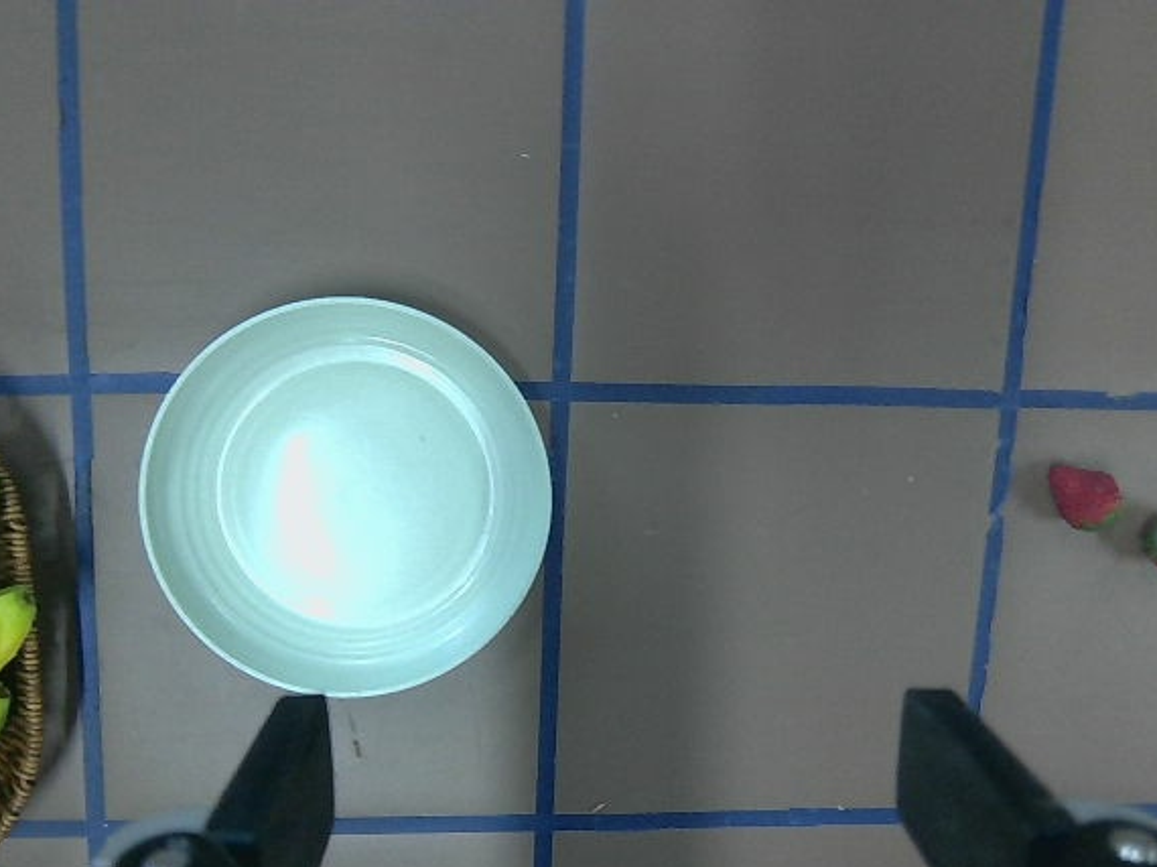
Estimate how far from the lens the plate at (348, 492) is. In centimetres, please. 48.3
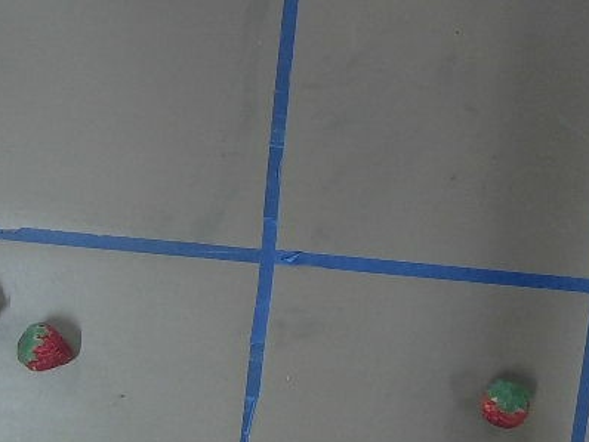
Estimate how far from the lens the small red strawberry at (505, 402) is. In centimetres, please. 47.4
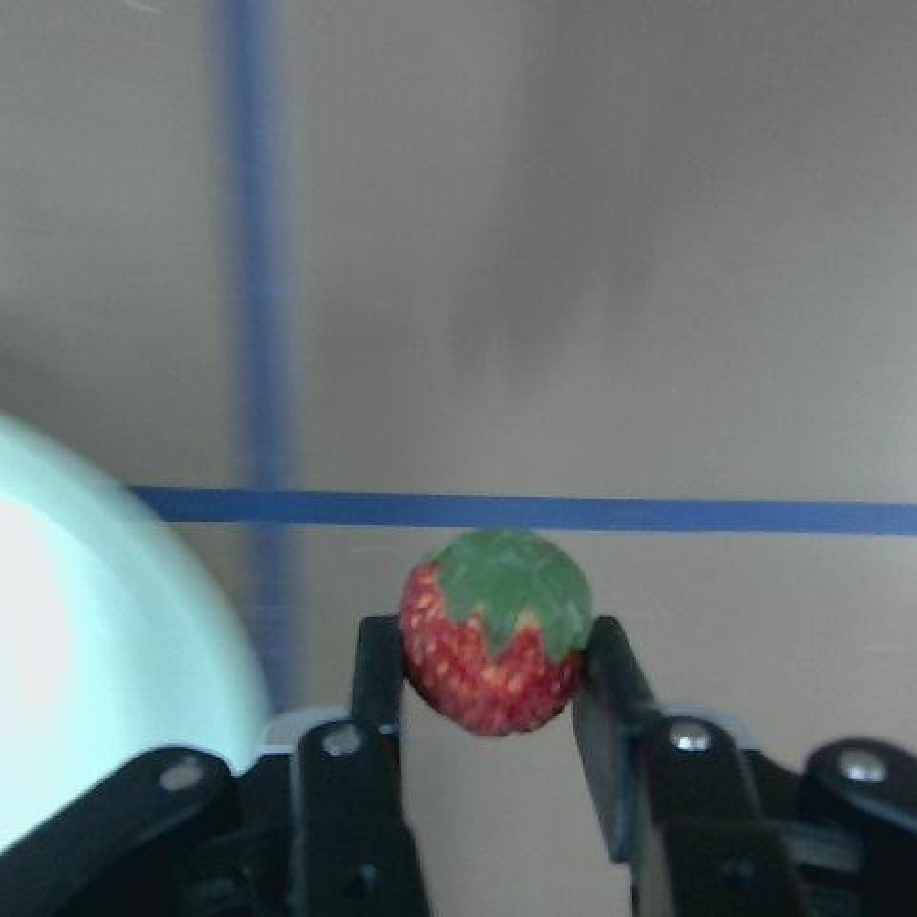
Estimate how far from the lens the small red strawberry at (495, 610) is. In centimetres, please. 14.1
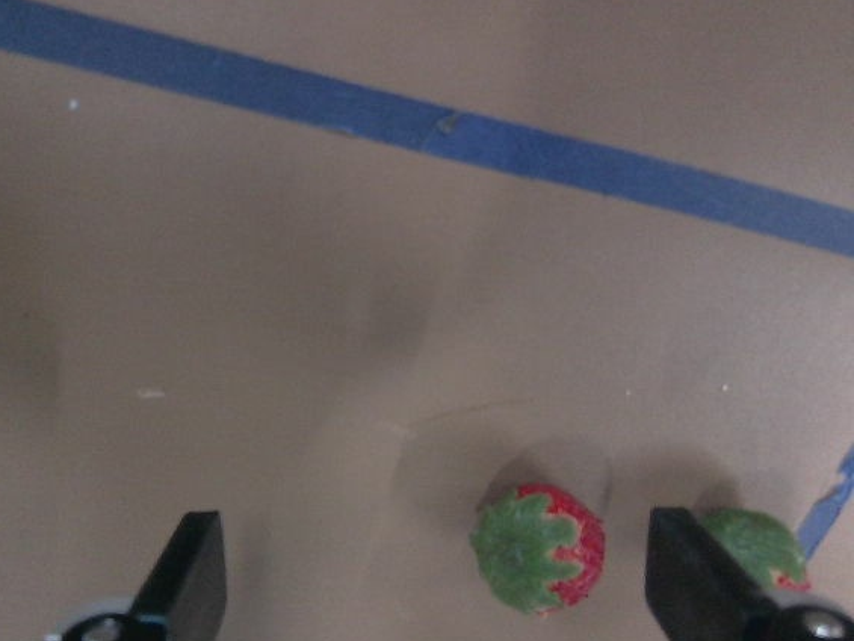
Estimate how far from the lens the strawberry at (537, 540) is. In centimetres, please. 16.4
